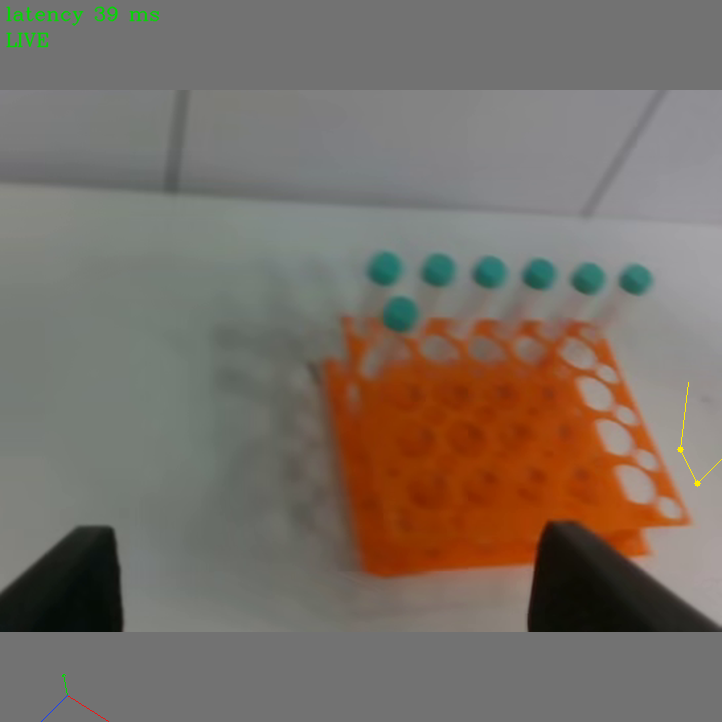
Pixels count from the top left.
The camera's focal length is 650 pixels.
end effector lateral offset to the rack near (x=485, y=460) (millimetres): 108 to the right
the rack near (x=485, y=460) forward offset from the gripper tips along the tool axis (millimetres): 239
